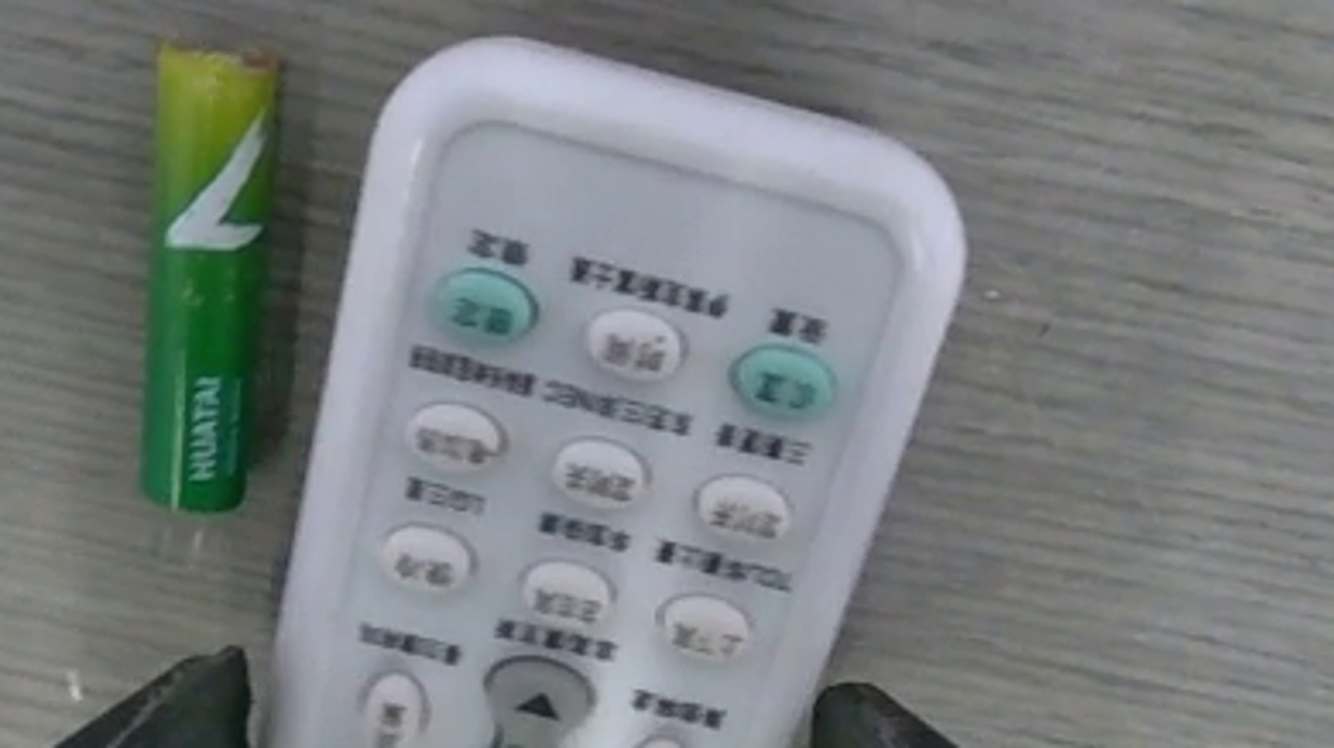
The green battery @ (217, 80) is approximately 10 millimeters in width.
Measured from the camera, the green battery @ (217, 80) is 128 millimeters away.
Along the camera's viewing axis, the white remote control @ (649, 279) is 117 millimeters out.
The maximum extent of the green battery @ (217, 80) is roughly 42 millimeters.
